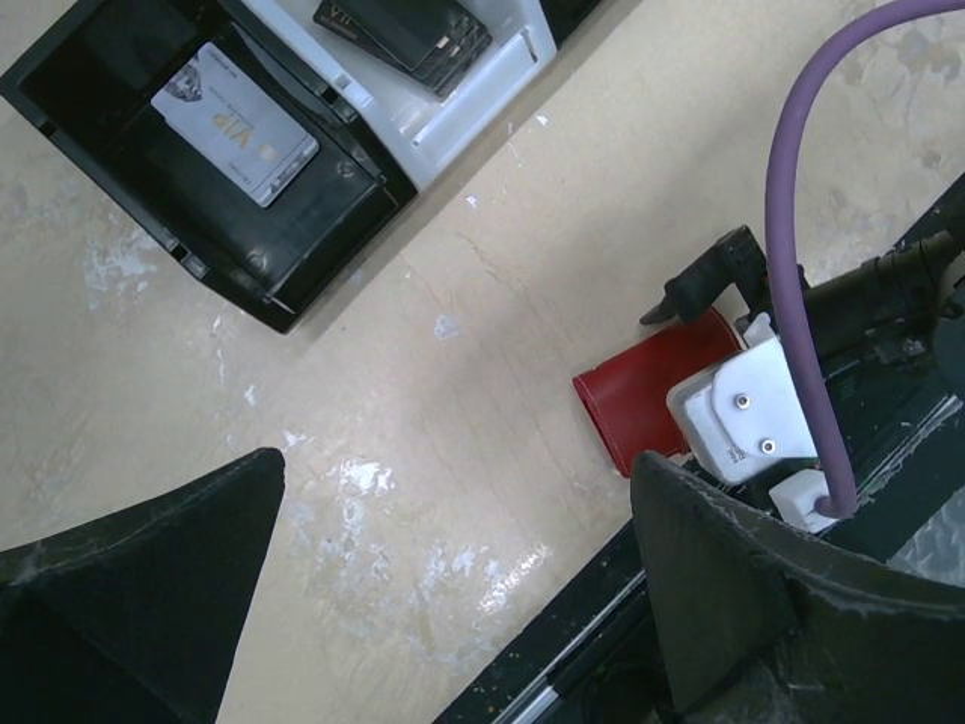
Is the silver card on the right-hand or left-hand side of the dark block at [404, 30] in this picture?
left
Do you think the silver card is too wide for the gripper fingers if they open to 7 centimeters? (yes/no)
no
